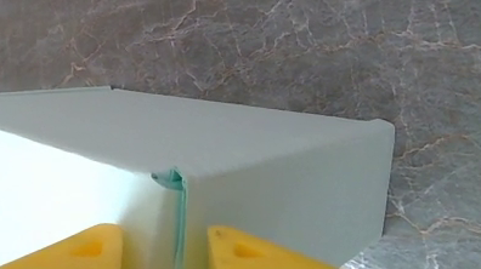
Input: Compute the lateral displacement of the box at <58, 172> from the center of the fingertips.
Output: 27 millimetres to the left
